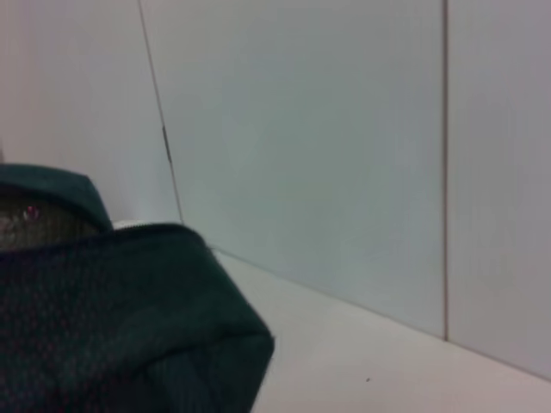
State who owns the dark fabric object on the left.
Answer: I can't tell who owns it from the photo.
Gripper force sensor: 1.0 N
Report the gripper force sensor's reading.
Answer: The gripper force sensor reads 1.0 N.
How far is point <535, 33> away from the white wall located at <344, 129> (inches)?
Answer: 6.0
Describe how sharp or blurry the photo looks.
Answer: The photo is soft and somewhat blurry, with little fine detail visible.
At what distance from the camera does point <440, 91> appear (inches)?
Answer: 13.6
Can you tell me whether point <499, 320> or point <535, 33> is closer to the camera?
Answer: point <535, 33>
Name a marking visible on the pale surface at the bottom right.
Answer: A small dark speck
